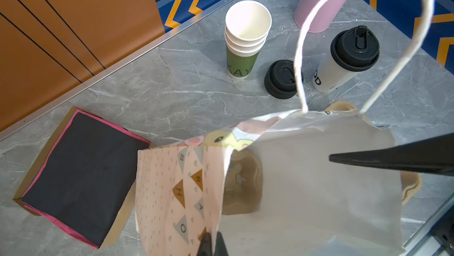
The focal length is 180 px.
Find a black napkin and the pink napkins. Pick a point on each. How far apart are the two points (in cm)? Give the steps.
Black napkin: pixel (82, 171), depth ~ 37.3 cm
Pink napkins: pixel (57, 223), depth ~ 34.4 cm
Difference across the image ~ 9.3 cm
Depth difference = 37.3 - 34.4 = 2.9 cm
Straight-line distance = sqrt(difference across the image**2 + depth difference**2) = sqrt(9.3**2 + 2.9**2) = 9.7 cm
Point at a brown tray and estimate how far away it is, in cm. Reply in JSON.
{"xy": [121, 215], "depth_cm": 35.1}
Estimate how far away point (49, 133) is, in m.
0.44
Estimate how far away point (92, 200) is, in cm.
35.8
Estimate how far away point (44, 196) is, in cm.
36.1
